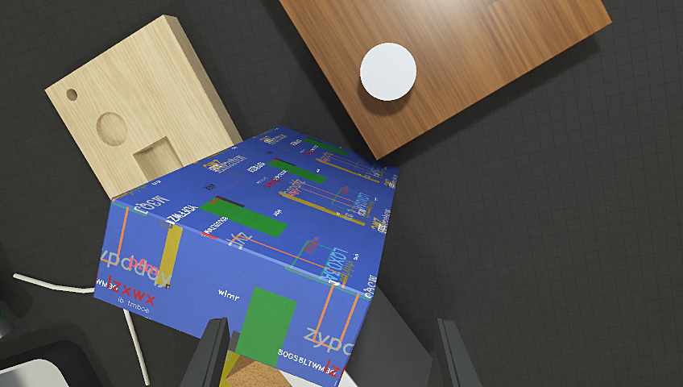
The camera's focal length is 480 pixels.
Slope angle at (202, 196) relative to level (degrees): 90
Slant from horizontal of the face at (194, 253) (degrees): 0
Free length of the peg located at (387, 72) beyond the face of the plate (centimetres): 2.9
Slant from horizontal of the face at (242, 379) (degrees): 0
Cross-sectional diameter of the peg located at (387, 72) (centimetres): 3.5
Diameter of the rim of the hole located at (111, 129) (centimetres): 2.9
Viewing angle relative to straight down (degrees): 17
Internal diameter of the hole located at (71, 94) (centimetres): 1.0
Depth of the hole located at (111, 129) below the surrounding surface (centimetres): 0.6
